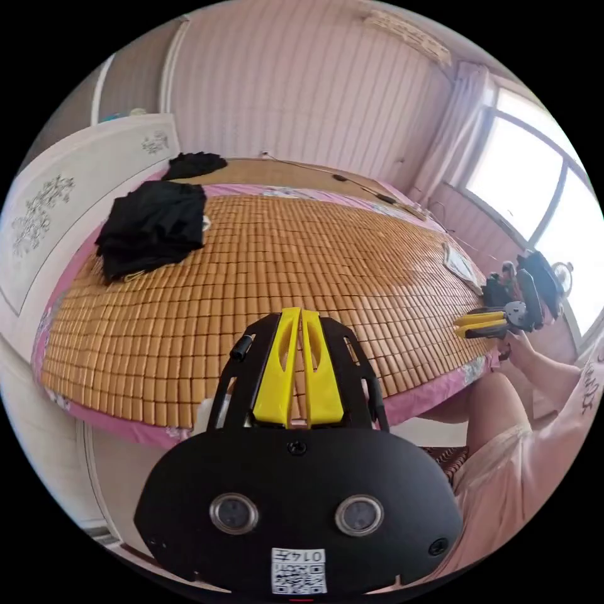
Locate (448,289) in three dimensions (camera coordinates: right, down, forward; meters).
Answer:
(0.560, -0.071, 0.560)

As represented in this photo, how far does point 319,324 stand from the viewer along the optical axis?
0.105 m

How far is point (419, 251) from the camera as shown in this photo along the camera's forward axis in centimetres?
68.6

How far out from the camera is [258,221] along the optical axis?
53.8cm

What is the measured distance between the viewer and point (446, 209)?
1337 mm

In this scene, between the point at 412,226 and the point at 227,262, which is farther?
the point at 412,226

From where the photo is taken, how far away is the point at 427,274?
22.77 inches

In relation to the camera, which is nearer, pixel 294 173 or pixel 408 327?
pixel 408 327

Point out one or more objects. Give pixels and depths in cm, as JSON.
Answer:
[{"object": "white short sleeve", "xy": [461, 267], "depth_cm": 74.4}]

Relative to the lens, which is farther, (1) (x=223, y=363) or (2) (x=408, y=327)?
(2) (x=408, y=327)

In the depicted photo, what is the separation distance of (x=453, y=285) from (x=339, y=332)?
79.9cm

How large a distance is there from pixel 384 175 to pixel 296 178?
50.26 inches

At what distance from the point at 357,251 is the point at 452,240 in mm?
1046

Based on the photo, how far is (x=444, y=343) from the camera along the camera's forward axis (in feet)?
1.295

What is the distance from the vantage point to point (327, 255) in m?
0.499

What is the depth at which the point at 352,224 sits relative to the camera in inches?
26.16

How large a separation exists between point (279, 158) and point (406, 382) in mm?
1887

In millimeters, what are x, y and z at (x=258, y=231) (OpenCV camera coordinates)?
(-145, -234, 502)
